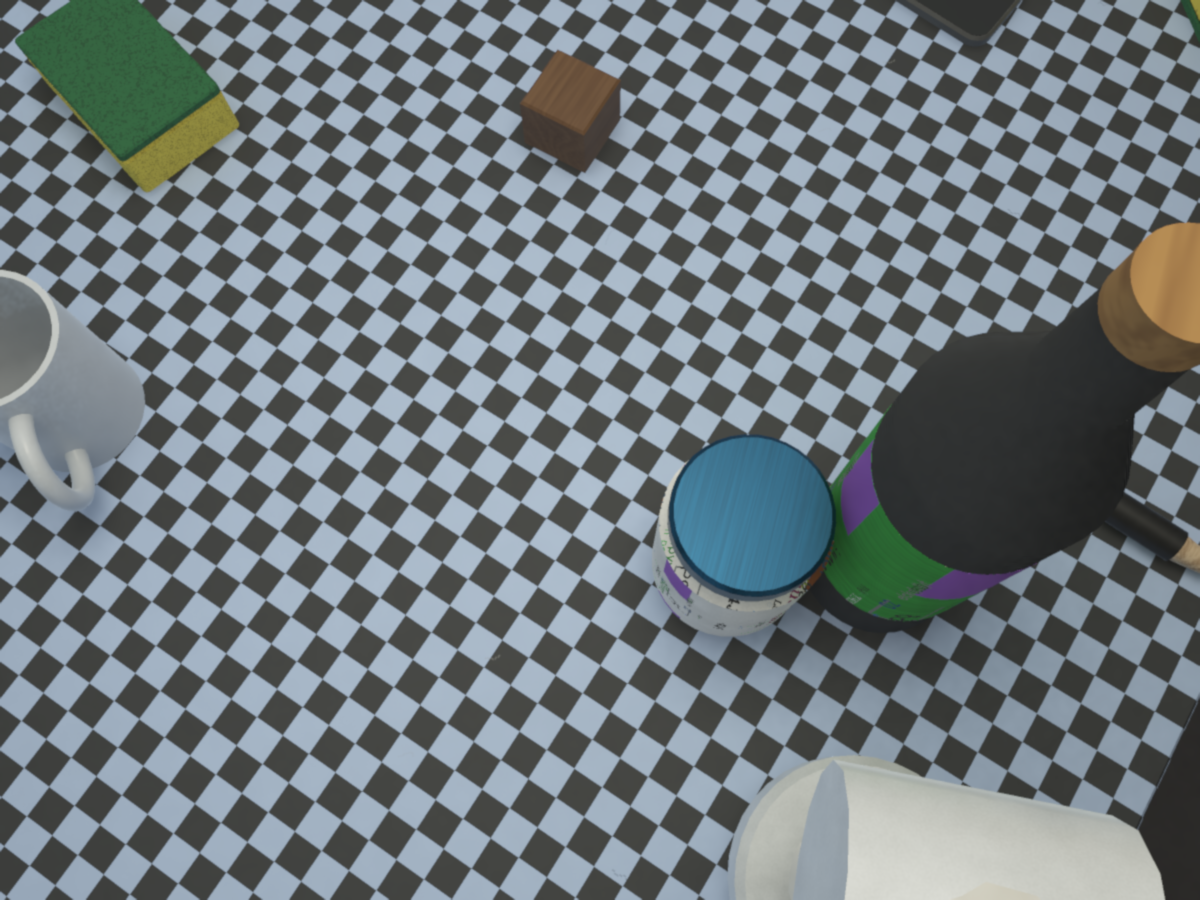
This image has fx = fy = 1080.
The z-distance from the camera to pixel (x=1044, y=324) is 22.3 inches.
The distance separating the bottle at (x=1009, y=445) and the sponge at (x=129, y=85) is roughly 19.1 inches.
The block at (x=571, y=110) and the jar at (x=742, y=534) sit about 10.2 inches from each other.
The distance between the camera and the bottle at (x=1009, y=445) comes out to 12.3 inches.
Pixel (x=775, y=830) has a depth from the camera of 18.1 inches.
Pixel (x=775, y=830) and pixel (x=737, y=41) are 16.8 inches apart.
The nearer to the camera, of the sponge at (x=129, y=85) and pixel (x=968, y=811), is pixel (x=968, y=811).
In camera coordinates, the block at (x=571, y=110) has a depth of 22.1 inches.
